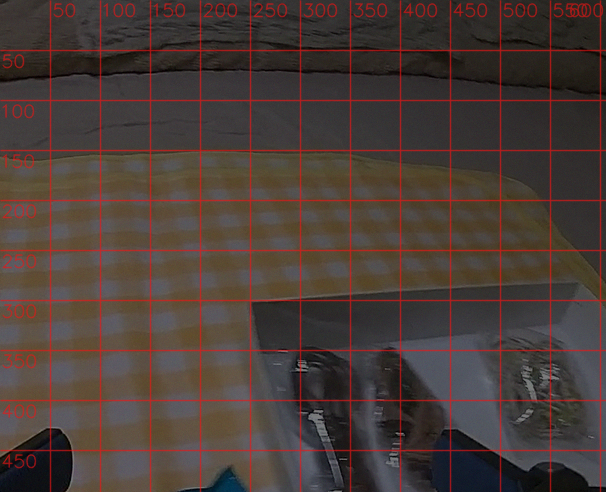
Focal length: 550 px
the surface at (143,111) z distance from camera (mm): 654
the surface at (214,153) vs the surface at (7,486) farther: surface at (214,153)
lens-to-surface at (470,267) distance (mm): 516
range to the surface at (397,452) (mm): 310
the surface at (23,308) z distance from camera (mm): 363
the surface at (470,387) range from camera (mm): 384
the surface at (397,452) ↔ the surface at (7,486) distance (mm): 261
